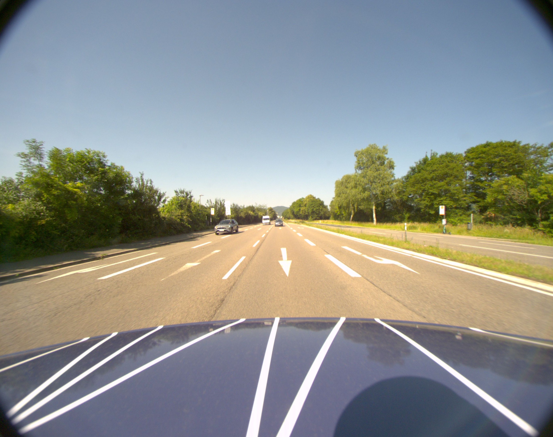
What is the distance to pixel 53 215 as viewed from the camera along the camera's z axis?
978cm

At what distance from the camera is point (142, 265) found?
7847 millimetres

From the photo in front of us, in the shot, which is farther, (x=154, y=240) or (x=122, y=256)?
(x=154, y=240)

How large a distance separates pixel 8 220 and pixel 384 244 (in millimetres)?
17138

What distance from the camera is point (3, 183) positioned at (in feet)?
32.9

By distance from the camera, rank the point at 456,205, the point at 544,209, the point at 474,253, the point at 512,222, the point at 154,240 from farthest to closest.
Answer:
the point at 456,205 > the point at 512,222 > the point at 544,209 > the point at 154,240 > the point at 474,253

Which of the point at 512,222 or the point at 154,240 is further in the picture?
the point at 512,222

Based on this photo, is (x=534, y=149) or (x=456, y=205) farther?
(x=456, y=205)

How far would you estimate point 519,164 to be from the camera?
1056 inches

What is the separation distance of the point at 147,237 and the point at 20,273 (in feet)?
32.4

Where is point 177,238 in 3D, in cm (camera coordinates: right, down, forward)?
(-910, 165, 1763)

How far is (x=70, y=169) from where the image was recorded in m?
11.3

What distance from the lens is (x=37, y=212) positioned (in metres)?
8.74

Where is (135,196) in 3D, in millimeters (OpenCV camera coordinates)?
(-9854, -1659, 13460)

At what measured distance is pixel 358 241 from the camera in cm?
1303

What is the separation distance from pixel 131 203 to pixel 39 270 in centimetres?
932

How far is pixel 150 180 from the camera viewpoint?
624 inches

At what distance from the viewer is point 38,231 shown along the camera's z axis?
28.9 feet

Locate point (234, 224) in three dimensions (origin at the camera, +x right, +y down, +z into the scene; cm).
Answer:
(-497, 40, 2221)

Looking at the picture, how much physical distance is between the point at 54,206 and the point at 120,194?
362 cm

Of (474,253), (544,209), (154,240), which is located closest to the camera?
(474,253)

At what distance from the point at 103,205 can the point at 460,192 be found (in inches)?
1689

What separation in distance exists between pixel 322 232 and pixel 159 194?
16764 mm
